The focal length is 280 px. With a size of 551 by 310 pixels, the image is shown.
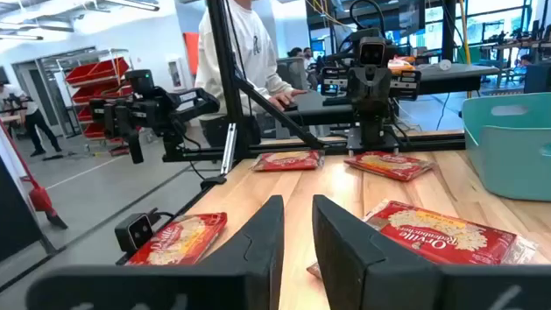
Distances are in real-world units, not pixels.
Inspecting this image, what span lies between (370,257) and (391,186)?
0.516 metres

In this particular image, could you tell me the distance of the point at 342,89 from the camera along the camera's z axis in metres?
0.574

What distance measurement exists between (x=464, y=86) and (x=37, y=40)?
597.4 cm

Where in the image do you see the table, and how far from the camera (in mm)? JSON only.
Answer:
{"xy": [298, 199], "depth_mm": 545}

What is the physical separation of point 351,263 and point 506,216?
45.7 cm

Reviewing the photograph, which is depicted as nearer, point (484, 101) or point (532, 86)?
point (484, 101)

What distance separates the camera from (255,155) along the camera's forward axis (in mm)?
836

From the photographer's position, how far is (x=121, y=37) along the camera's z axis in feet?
15.514

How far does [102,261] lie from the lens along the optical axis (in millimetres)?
1931

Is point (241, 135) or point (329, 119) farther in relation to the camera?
point (329, 119)

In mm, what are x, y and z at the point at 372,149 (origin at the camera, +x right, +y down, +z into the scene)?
(246, -14, 721)

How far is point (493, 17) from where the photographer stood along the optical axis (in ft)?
14.388

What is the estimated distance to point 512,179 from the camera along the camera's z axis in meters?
0.428

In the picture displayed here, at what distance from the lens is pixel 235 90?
77.4 cm

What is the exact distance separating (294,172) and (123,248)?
38.6 cm

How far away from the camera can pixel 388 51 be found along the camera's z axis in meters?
0.541

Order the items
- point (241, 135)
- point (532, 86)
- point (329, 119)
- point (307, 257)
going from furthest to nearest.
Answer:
point (532, 86)
point (329, 119)
point (241, 135)
point (307, 257)

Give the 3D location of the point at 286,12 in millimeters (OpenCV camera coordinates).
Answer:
(171, -2313, 4628)
